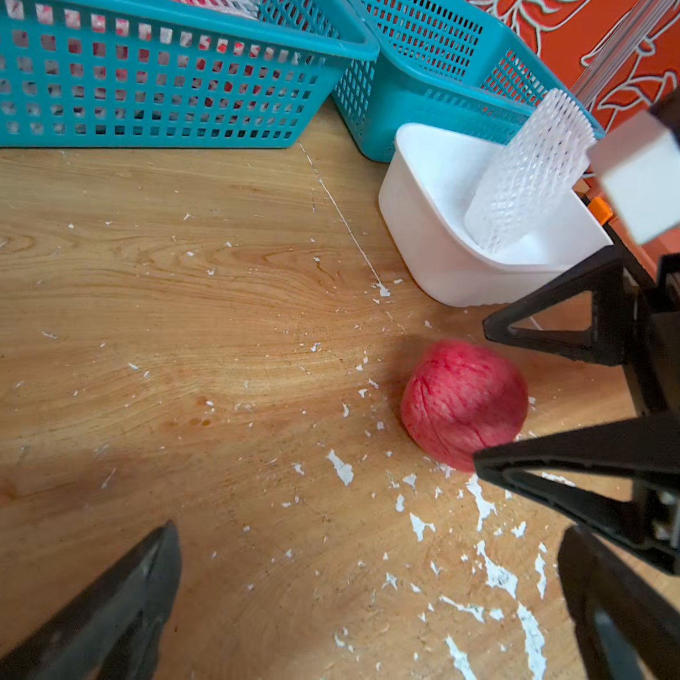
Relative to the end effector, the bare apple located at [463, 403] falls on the right.
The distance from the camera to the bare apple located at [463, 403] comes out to 9 inches.
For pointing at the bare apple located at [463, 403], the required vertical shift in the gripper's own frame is down.
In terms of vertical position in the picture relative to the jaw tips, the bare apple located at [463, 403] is further up.
